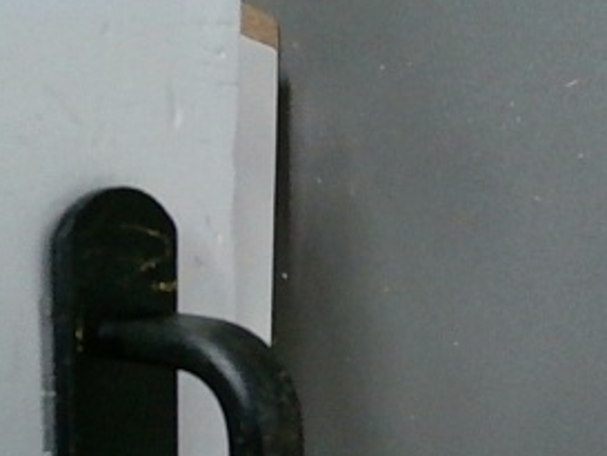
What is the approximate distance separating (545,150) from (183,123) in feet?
0.465

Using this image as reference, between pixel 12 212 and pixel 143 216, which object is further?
pixel 143 216

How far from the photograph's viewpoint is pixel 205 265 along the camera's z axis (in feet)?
0.612

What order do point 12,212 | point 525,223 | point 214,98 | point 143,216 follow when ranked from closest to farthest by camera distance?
point 12,212 < point 143,216 < point 214,98 < point 525,223

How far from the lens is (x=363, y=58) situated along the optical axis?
0.999ft

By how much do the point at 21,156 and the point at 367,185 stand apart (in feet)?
0.590

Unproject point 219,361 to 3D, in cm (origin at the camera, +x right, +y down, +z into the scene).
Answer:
(-1.4, 2.2, 13.8)

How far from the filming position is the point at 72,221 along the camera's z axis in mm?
142

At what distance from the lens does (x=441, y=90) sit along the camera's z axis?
0.293 meters

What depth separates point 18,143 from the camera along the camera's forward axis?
0.447 feet

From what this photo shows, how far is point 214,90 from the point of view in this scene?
0.192 m

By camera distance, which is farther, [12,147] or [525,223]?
[525,223]

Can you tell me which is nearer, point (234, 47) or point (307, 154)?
point (234, 47)

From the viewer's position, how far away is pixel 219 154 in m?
0.193

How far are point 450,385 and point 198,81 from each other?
0.154m

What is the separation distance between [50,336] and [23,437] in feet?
0.054

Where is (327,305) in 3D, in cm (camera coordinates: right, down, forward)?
(0.9, 2.9, 31.1)

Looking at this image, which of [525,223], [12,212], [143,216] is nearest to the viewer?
[12,212]

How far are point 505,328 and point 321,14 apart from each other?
0.414 ft

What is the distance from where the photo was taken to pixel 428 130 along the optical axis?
0.295 metres

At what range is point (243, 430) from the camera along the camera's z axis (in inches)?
5.24

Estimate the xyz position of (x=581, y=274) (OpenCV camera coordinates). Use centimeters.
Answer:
(8.9, 1.5, 27.3)

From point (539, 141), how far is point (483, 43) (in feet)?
0.121
